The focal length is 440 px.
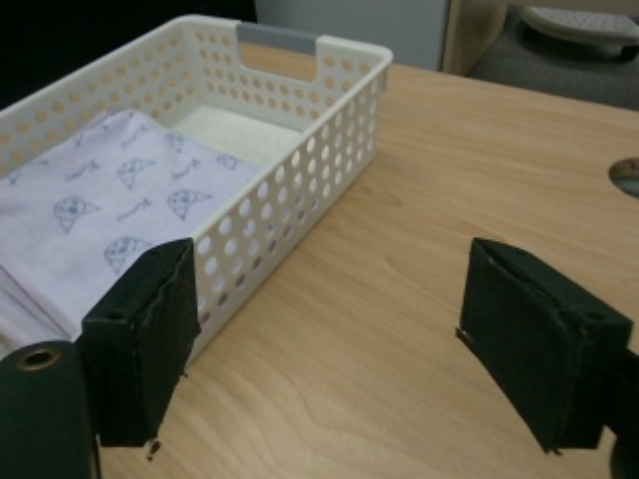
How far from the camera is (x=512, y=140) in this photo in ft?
1.145

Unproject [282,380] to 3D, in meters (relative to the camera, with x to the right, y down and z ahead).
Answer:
(-0.019, 0.073, 0.225)

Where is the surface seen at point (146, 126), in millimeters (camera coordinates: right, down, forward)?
(-138, -90, 337)

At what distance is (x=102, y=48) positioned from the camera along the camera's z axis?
101.4 cm

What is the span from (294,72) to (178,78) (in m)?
0.130

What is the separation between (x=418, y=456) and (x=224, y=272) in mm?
125

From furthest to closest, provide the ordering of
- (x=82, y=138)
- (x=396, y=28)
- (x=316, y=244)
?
(x=396, y=28) → (x=82, y=138) → (x=316, y=244)

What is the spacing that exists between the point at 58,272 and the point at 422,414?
0.220 m

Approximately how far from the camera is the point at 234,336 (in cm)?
24.5

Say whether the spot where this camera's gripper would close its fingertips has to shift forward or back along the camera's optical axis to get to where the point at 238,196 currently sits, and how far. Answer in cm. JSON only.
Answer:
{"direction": "forward", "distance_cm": 9.0}

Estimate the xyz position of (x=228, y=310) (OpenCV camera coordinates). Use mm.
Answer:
(-51, 40, 241)

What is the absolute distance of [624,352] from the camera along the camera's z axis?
67 mm

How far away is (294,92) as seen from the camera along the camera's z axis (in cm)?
35.2

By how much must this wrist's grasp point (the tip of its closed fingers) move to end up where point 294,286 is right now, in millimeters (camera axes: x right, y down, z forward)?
(-17, 22, 153)

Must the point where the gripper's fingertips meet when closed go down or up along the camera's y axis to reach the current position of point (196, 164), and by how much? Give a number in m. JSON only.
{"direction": "up", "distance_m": 0.061}

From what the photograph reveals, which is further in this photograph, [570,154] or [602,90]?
[602,90]

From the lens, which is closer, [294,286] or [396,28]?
[294,286]

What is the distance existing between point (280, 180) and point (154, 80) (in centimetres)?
21.3

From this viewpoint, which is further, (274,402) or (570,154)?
(570,154)

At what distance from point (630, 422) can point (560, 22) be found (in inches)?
72.36

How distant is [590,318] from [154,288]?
0.070 metres

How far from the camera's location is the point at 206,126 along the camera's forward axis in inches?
15.48

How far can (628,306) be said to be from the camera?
9.51 inches

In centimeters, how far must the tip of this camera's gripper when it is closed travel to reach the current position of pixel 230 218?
10.4

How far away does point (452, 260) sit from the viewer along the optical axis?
0.888ft

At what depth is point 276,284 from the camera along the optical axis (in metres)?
0.268

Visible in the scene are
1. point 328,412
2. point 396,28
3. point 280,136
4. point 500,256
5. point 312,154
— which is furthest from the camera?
point 396,28
